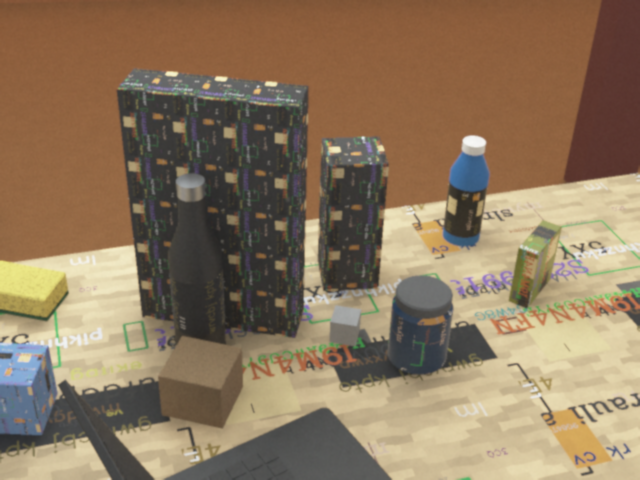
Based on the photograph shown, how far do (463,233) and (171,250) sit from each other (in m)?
0.45

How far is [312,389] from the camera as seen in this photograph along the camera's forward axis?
1023 mm

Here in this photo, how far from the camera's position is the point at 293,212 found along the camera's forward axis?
3.246 feet

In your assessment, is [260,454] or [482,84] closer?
[260,454]

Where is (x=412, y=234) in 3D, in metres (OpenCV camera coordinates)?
(0.133, -0.008, 1.286)

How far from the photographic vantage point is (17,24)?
4013 mm

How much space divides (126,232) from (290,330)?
1.71m

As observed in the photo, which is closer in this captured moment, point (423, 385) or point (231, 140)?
point (231, 140)

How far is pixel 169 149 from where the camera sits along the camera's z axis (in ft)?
3.19

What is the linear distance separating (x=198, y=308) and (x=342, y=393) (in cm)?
19.0

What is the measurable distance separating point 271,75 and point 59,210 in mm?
1202

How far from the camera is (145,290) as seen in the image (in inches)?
42.98

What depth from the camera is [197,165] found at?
0.98 meters

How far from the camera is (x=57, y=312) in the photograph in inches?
44.17

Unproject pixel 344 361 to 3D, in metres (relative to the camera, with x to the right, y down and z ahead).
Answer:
(0.029, 0.144, 1.063)

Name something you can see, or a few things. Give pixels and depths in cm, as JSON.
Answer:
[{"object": "bottle", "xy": [196, 267], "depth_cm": 97.7}]

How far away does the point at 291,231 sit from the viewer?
100.4 cm
